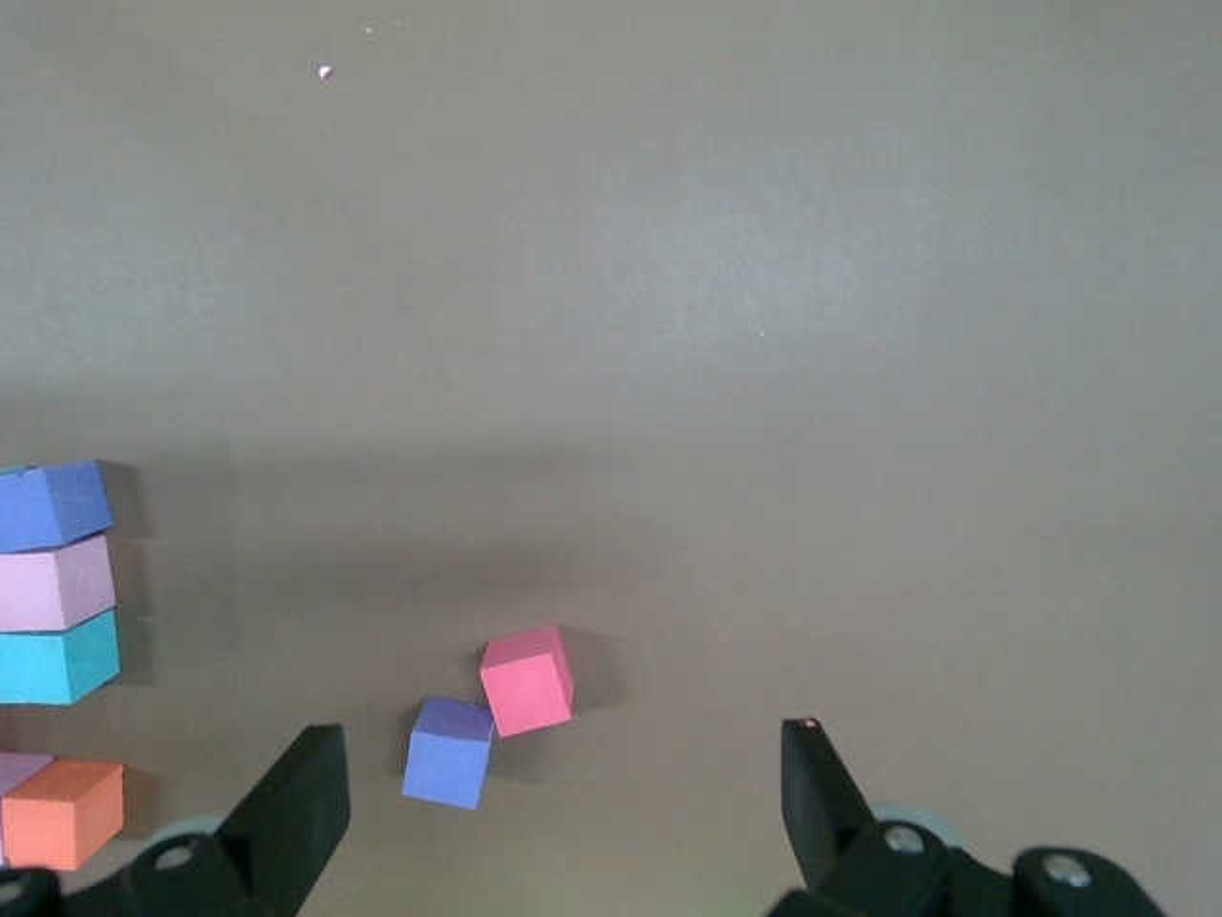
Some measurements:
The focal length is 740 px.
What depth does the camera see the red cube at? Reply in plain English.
The camera depth at the red cube is 22.8 inches.

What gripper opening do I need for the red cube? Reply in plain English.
For the red cube, the width is 2.6 inches.

